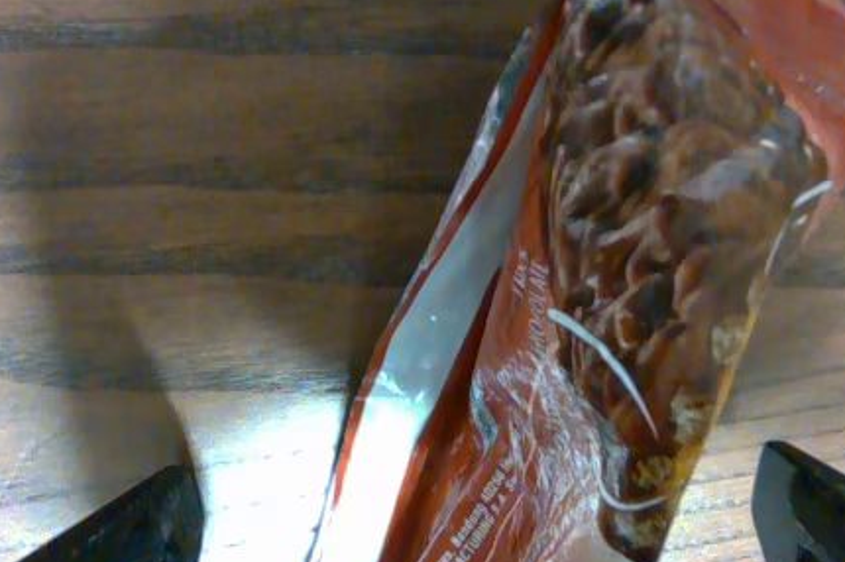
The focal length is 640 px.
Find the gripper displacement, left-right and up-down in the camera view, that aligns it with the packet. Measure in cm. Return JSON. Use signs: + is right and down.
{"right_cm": 2.3, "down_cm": -5.7}

